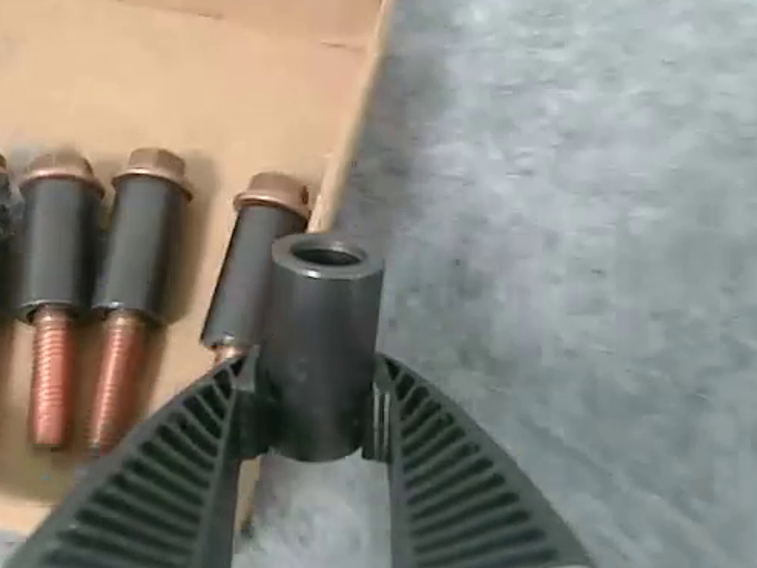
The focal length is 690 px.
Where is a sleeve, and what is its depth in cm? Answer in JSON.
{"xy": [323, 306], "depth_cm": 10.8}
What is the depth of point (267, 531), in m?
0.166
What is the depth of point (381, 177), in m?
0.213
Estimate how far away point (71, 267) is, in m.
0.189
